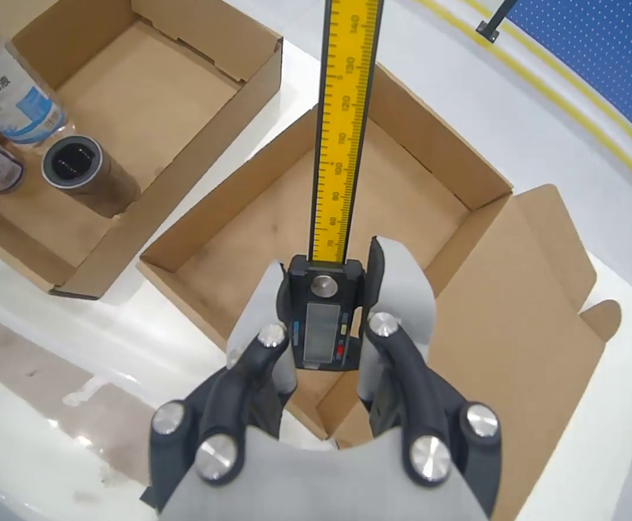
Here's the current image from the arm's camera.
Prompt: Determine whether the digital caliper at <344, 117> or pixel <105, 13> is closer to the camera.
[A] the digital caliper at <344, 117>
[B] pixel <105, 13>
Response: [A] the digital caliper at <344, 117>

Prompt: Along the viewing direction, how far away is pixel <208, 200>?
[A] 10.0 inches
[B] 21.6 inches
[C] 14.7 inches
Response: [A] 10.0 inches

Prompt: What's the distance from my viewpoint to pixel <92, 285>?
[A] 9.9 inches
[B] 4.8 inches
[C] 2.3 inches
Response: [A] 9.9 inches

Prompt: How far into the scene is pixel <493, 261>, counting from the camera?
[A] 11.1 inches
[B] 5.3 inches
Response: [A] 11.1 inches

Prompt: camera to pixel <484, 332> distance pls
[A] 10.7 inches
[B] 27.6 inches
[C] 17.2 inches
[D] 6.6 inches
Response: [A] 10.7 inches

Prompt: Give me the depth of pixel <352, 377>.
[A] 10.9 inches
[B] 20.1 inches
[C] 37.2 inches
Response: [A] 10.9 inches

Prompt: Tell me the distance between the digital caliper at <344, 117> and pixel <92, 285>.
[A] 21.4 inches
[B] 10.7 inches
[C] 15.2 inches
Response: [B] 10.7 inches

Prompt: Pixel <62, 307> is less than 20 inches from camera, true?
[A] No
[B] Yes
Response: [B] Yes

